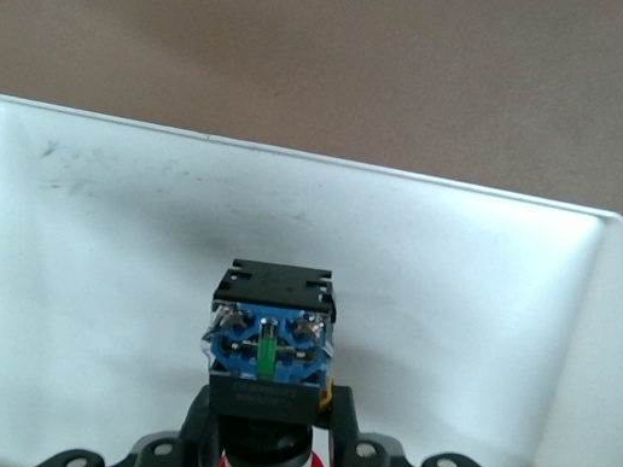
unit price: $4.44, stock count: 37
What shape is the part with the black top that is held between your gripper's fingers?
Boxy, roughly a cuboid

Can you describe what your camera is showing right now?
My black gripper is at the bottom of the view with a small blue and black electrical-looking part, in front of a smooth white container with a brown surface beyond it.

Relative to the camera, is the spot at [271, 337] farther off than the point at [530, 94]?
no

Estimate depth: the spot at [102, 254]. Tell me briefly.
Approximately 0.226m.

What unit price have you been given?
The unit price is $4.44.

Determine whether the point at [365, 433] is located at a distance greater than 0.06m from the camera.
yes

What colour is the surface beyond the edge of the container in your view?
The surface beyond the container is brown.

